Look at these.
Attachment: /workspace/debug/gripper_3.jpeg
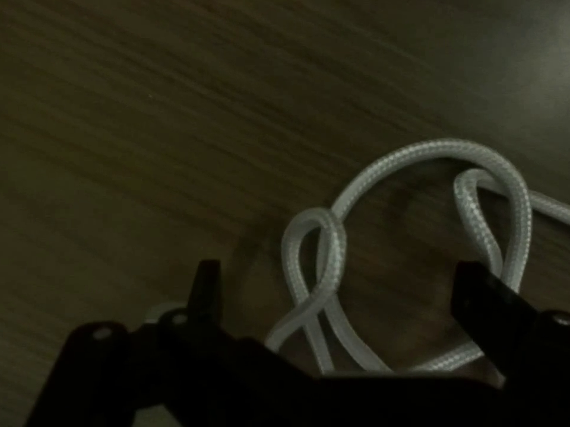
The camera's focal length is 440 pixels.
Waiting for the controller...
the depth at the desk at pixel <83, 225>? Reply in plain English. 0.160 meters.
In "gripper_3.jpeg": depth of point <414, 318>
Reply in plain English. The depth is 0.177 meters.
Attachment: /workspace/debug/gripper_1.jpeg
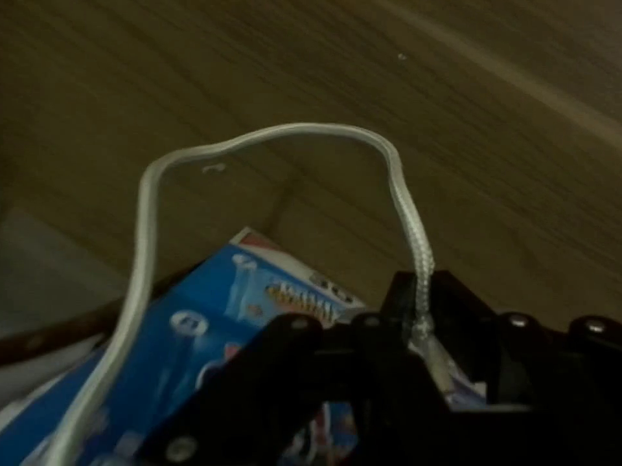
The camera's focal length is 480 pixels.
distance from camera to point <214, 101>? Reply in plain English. That's 0.326 meters.
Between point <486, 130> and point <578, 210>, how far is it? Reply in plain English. My estimate is 0.080 meters.
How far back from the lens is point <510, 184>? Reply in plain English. Somewhere near 0.303 meters.
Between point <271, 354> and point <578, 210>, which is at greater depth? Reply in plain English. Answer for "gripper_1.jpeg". That's point <578, 210>.
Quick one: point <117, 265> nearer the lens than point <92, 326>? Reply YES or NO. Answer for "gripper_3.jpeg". NO.
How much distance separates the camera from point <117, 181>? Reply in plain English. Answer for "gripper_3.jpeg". Close to 0.157 meters.
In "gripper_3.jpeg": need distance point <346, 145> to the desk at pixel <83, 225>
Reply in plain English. approx 0.103 meters
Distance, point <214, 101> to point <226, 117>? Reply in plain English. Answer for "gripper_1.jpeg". approx 0.013 meters
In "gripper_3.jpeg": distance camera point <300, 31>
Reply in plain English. 0.151 meters or so.
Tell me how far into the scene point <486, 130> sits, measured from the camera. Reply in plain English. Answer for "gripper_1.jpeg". Somewhere near 0.298 meters.
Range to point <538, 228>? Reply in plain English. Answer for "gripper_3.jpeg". Approximately 0.171 meters.
